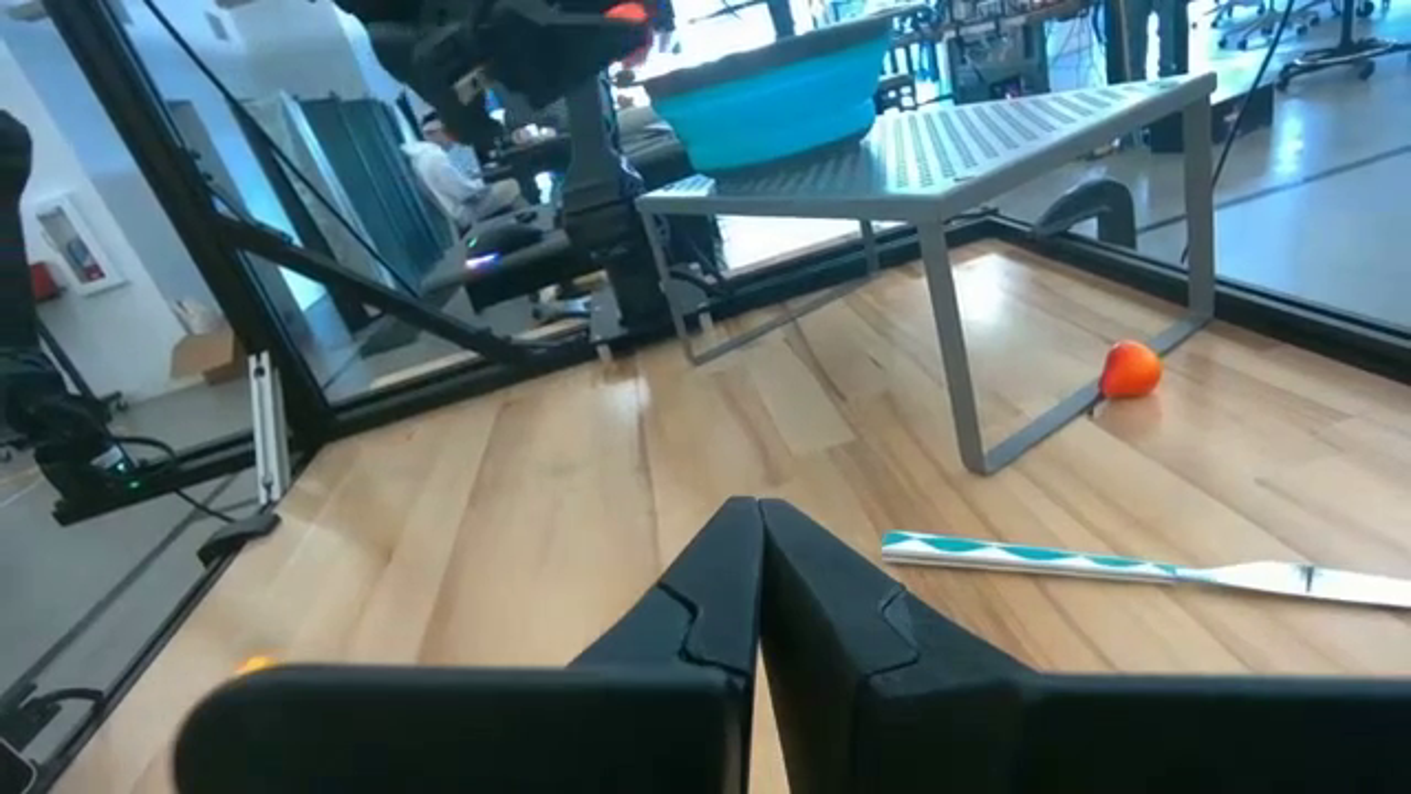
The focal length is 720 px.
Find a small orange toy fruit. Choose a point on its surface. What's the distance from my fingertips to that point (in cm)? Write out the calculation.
Where the fingertips would meet: at (768, 523), depth ≈ 10.9 cm
Small orange toy fruit: at (1134, 362), depth ≈ 40.3 cm
Forward = object depth - fingertip depth = 40.3 - 10.9 = 29.4 cm
Right of the fingertips ≈ 23.7 cm
Down from the fingertips ≈ -4.0 cm
Distance = sqrt(forward^2 + right^2 + down^2) = sqrt(29.4^2 + 23.7^2 + (-4.0)^2) = 38.0 cm
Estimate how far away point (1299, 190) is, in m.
2.883
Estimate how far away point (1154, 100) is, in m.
0.386
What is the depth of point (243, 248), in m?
0.654
